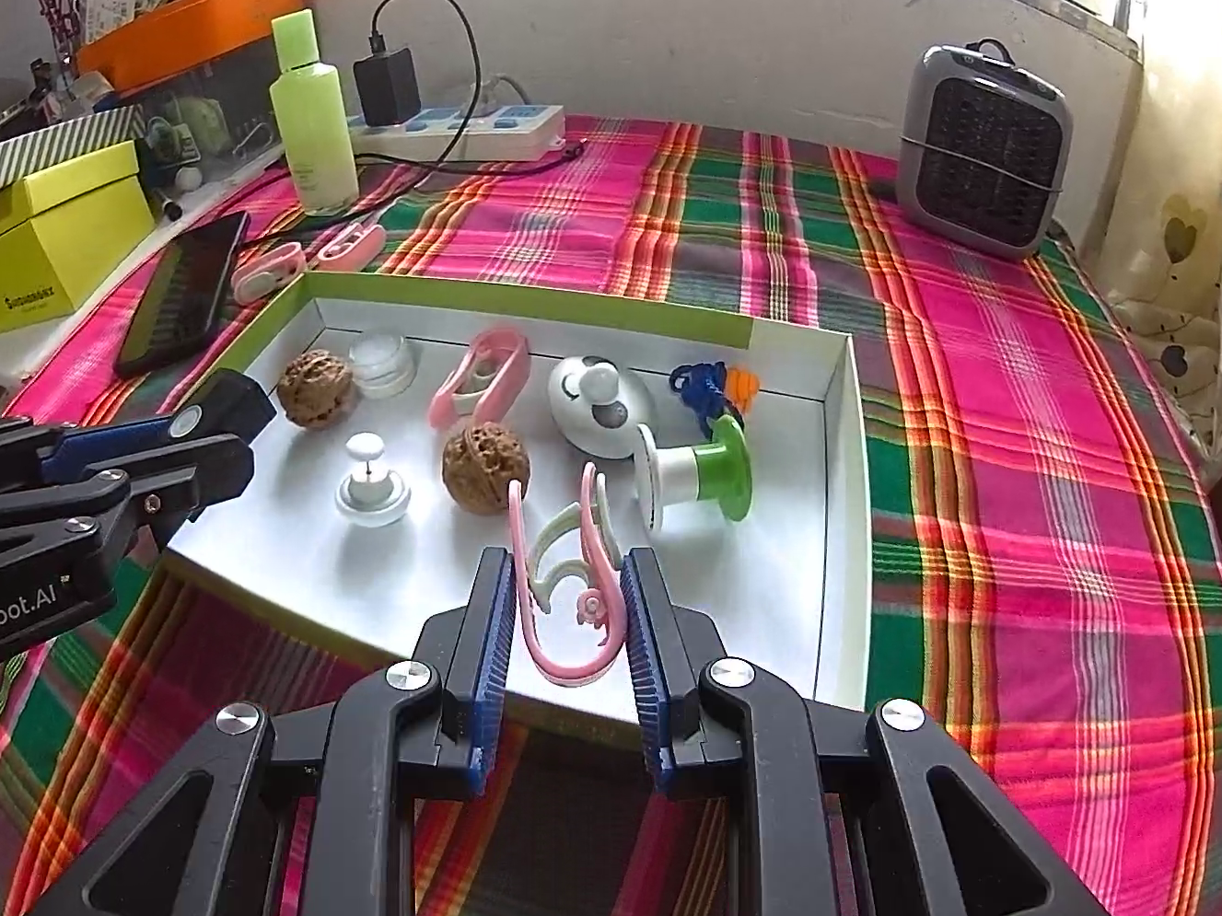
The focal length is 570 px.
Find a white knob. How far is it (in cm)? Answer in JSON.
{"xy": [599, 382], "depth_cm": 19.0}
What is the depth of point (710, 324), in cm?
20.2
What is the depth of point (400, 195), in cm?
37.1
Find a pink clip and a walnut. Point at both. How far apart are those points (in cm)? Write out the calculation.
Pink clip: pixel (491, 374), depth ≈ 22.3 cm
Walnut: pixel (485, 457), depth ≈ 17.6 cm
Difference in the image plane ≈ 3.0 cm
Depth difference = 22.3 − 17.6 = 4.7 cm
Total distance = √(difference in the image plane² + depth difference²) = √(3.0² + 4.7²) = 5.6 cm
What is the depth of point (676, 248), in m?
0.286
